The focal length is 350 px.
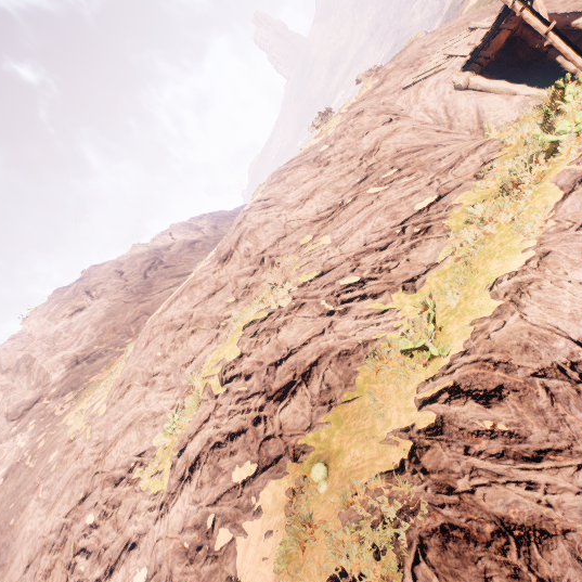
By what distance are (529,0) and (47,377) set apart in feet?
104

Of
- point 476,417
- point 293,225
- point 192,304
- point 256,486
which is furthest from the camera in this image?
point 192,304

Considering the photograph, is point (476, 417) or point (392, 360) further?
point (392, 360)

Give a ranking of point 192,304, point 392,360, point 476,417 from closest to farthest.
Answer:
1. point 476,417
2. point 392,360
3. point 192,304

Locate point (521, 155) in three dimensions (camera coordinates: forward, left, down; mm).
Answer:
(6725, -4556, -2682)

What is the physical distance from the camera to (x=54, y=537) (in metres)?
10.0

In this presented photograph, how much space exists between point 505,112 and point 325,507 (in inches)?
454

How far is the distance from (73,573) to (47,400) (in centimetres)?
1710

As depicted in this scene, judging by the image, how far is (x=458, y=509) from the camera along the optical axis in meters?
3.36

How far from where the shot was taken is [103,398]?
43.4 ft

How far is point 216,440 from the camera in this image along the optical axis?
6.89 meters

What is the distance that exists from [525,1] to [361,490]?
1247 cm

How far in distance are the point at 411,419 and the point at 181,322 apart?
30.7 feet

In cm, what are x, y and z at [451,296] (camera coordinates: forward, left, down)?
(516, -241, 7)

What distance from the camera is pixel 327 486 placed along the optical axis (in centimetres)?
451

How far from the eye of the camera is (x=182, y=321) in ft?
39.1

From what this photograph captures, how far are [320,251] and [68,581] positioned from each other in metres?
10.0

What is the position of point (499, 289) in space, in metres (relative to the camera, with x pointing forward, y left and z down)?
(4.37, -2.65, -0.02)

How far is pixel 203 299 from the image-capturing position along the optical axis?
1199cm

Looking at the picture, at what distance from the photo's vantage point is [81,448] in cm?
1174

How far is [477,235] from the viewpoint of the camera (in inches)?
234

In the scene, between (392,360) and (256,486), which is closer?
(392,360)
